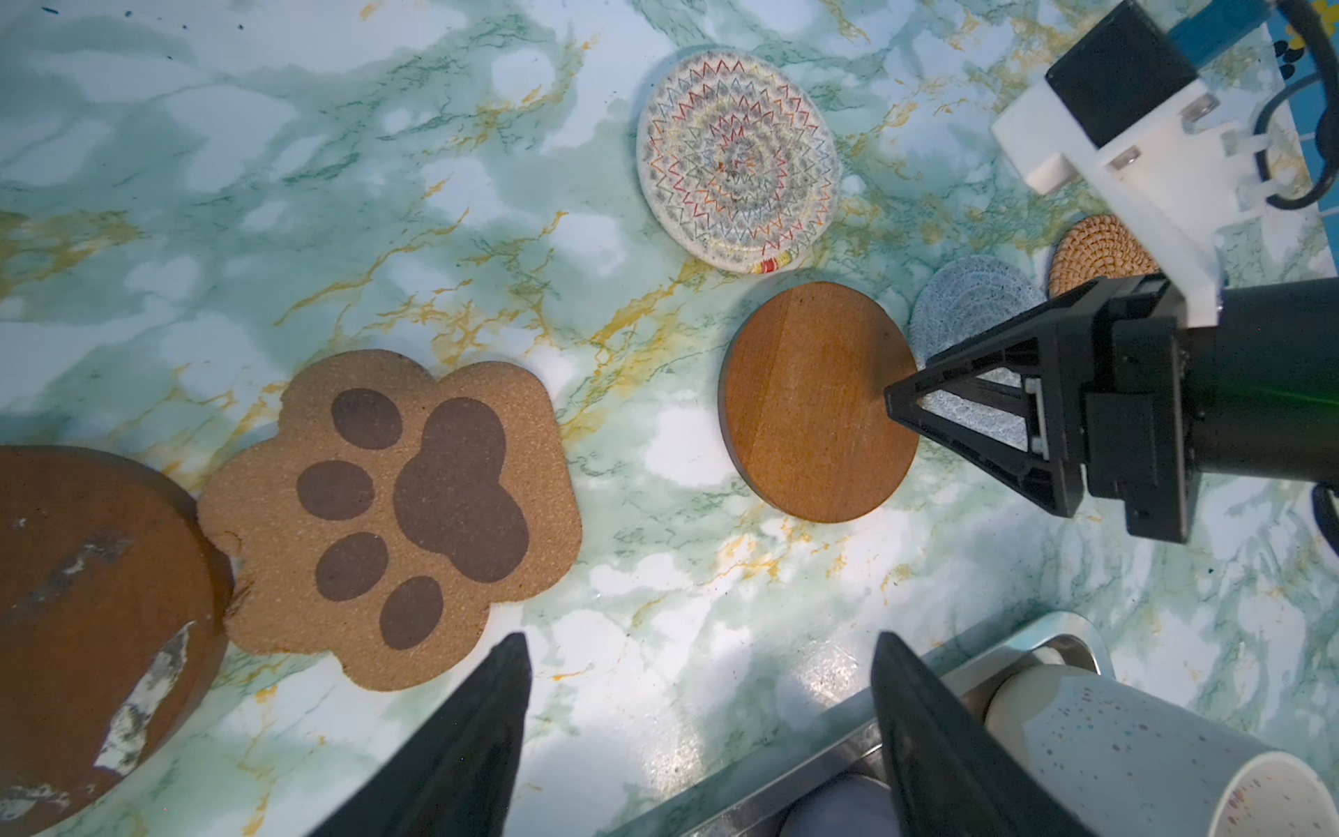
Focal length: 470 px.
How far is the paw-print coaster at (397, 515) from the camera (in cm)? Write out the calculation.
Real size ≈ 12.1 cm
Opposite edges: (348, 353), (430, 678)
Apparent size = √((430 - 348)² + (678 - 353)²) = 335 px
Depth = focal length × real size / apparent size = 470 × 12.1 / 335 = 17.0 cm
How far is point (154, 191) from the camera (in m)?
0.170
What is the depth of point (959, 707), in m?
0.074
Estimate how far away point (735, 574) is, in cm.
22.0
